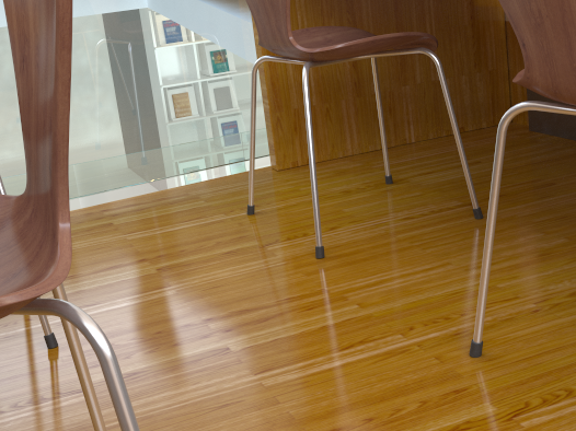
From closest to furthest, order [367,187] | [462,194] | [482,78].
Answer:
[462,194] → [367,187] → [482,78]

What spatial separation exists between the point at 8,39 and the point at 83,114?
0.83 ft

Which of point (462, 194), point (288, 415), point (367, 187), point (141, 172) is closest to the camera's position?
point (288, 415)

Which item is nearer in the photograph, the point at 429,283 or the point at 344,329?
the point at 344,329

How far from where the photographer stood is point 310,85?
2.63 meters

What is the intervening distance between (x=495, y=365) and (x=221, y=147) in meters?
1.43

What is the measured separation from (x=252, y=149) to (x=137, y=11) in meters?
0.54

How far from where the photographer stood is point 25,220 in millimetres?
838

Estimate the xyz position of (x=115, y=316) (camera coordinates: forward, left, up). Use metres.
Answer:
(1.71, 0.30, -0.18)

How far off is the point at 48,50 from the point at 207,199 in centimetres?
174

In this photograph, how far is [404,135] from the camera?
2765mm

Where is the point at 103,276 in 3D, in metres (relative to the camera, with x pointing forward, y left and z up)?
(1.94, 0.36, -0.12)

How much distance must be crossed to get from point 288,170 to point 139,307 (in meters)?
0.99

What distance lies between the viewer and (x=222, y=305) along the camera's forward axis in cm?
170

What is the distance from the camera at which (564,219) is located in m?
1.92

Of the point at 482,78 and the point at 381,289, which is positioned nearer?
the point at 381,289

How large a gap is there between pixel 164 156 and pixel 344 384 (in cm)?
134

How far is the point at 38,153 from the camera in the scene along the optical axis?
30.9 inches

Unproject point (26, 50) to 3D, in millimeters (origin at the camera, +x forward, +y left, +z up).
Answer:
(827, 220, 139)

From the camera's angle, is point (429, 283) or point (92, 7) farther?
point (92, 7)

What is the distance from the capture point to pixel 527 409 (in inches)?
47.3

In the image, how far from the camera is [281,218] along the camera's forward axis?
2188 millimetres

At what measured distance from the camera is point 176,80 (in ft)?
8.31
